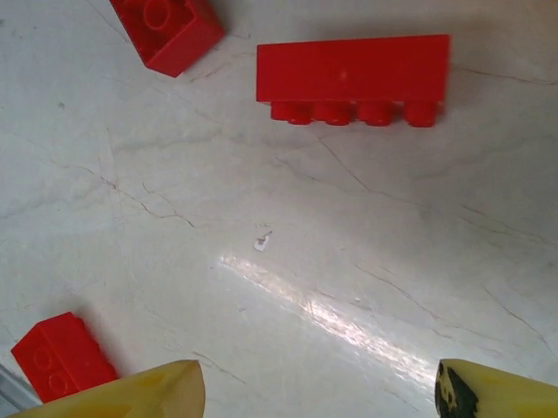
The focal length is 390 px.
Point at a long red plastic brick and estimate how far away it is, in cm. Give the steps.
Location: (353, 69)
Edges: (256, 80), (447, 80)
Size in pixels = 447 - 256 = 191 px
Real size ≈ 6.4 cm
Distance from the camera = focal length * real size / size in pixels = 390 * 6.4 / 191 = 13.1 cm
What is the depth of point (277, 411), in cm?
18.8
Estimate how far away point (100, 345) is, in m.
0.222
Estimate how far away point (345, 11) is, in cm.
15.3
